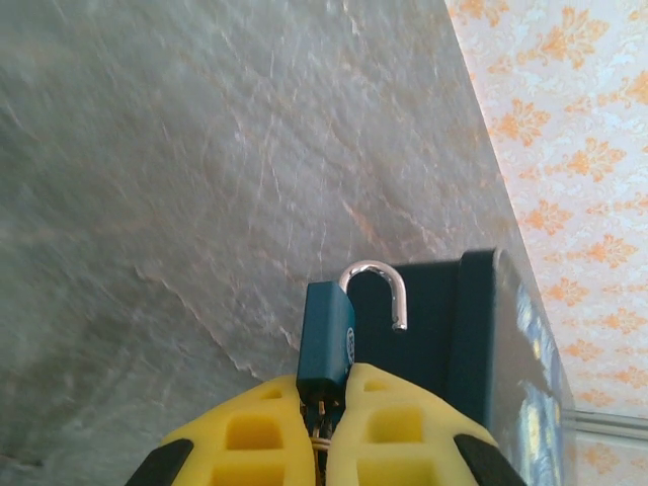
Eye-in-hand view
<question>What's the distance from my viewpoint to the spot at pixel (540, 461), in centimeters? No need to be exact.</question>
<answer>17 cm</answer>
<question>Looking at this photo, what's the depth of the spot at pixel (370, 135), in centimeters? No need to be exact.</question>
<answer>24 cm</answer>
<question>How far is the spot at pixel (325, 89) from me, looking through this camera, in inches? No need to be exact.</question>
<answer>8 in</answer>
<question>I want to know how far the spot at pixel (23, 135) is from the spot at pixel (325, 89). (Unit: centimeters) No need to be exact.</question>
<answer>14 cm</answer>
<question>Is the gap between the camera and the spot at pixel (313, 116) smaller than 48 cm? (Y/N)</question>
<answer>Y</answer>
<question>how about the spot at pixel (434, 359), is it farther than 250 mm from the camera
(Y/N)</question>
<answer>N</answer>
